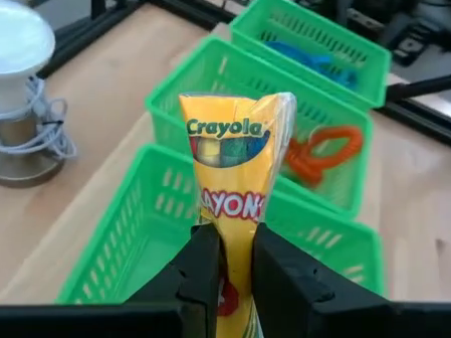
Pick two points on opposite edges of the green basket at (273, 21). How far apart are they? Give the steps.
Actual span: about 14.7 cm
Edges: (243, 12), (385, 86)
Apparent span = sqrt((385 - 243)^2 + (86 - 12)^2) = 160 px
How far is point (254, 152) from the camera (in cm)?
10.0
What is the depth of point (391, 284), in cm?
40.6
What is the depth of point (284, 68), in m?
0.28
